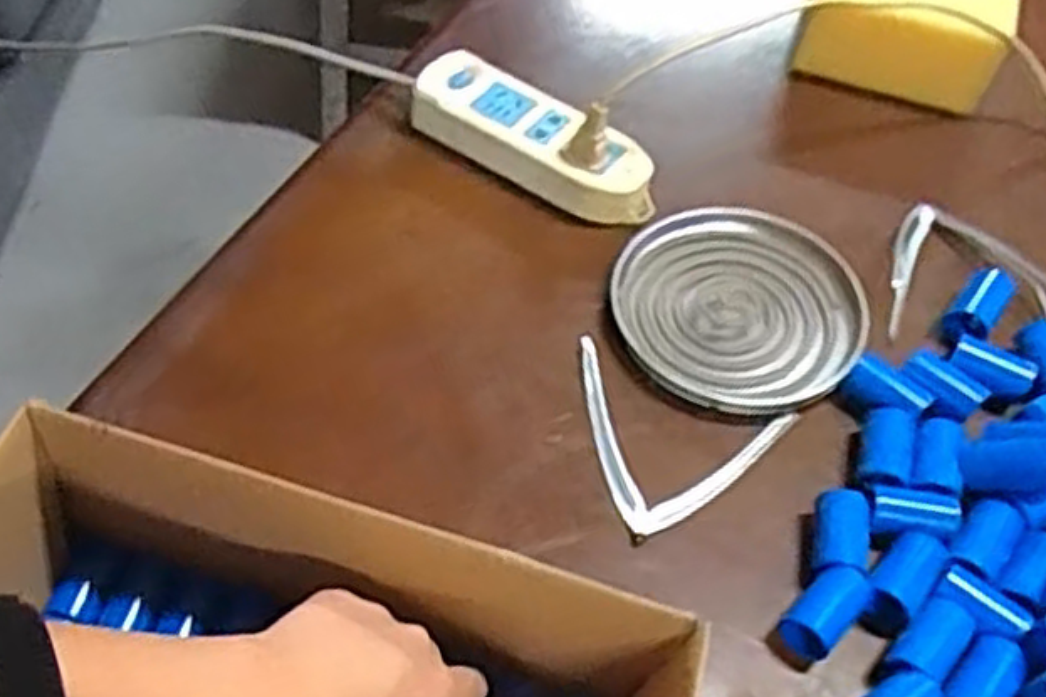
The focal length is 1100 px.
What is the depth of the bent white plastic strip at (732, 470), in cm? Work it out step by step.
Edge pixels: (586, 416), (800, 416)
Real size ≈ 11.8 cm
Apparent size = 800 - 586 = 214 px
Distance from the camera = focal length × real size / apparent size = 1100 × 11.8 / 214 = 60.7 cm
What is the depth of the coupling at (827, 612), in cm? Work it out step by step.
Edge pixels: (861, 570), (785, 660)
Real size ≈ 5.9 cm
Apparent size = √((861 - 785)² + (660 - 570)²) = 118 px
Distance from the camera = focal length × real size / apparent size = 1100 × 5.9 / 118 = 55.0 cm
